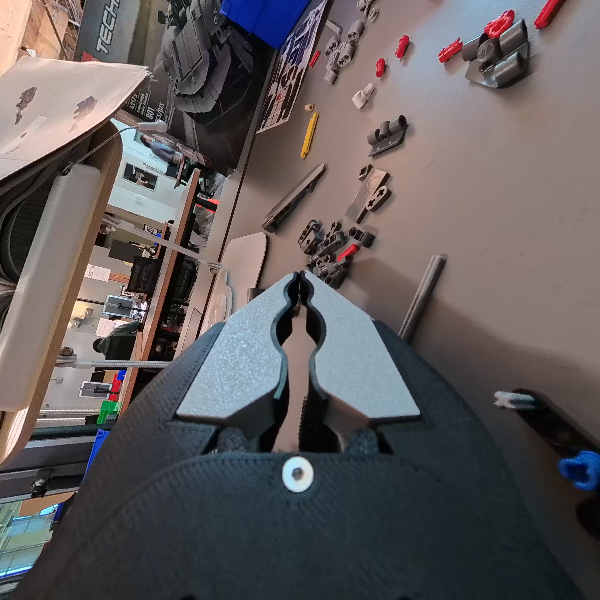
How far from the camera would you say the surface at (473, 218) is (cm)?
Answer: 10.2 cm.
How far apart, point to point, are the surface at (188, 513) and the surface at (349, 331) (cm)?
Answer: 6.5 cm.
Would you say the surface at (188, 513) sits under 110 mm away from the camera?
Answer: Yes.
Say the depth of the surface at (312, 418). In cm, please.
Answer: 14.8 cm.
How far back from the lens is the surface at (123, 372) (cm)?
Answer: 355.9 cm.
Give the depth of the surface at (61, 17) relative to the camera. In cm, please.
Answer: 471.7 cm.
